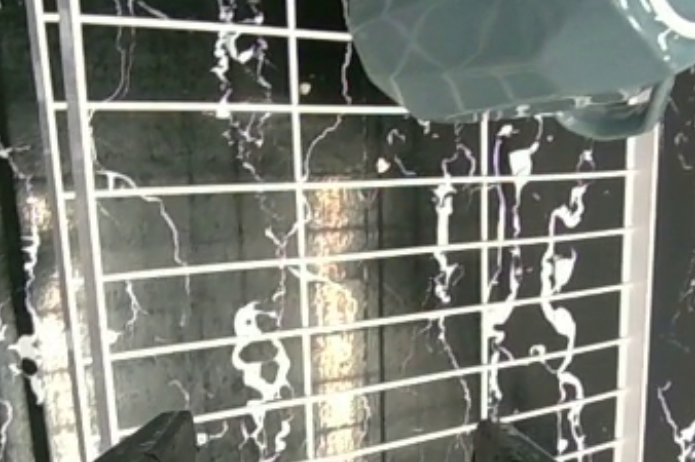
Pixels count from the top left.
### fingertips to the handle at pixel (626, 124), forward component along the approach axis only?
16.1 cm more.

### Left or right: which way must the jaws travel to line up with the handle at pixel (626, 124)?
Right, as far as I can tell.

